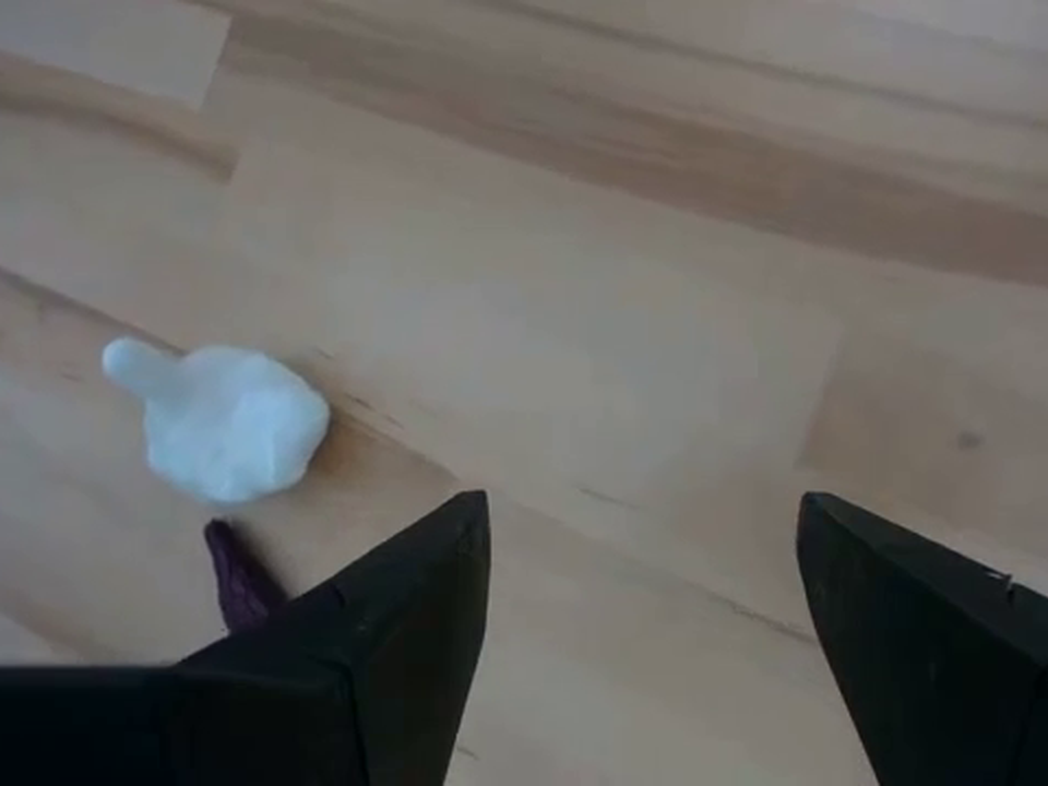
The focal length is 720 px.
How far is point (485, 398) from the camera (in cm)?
24.7
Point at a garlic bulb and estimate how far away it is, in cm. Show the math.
Position in the image: (219, 422)
Edge pixels: (207, 500), (218, 345)
Span in pixels = sqrt((218 - 207)^2 + (500 - 345)^2) = 155 px
True span ≈ 5.2 cm
Distance = focal length * true span / span in pixels = 720 * 5.2 / 155 = 24.2 cm
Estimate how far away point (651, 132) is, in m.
0.236
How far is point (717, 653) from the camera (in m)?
0.221
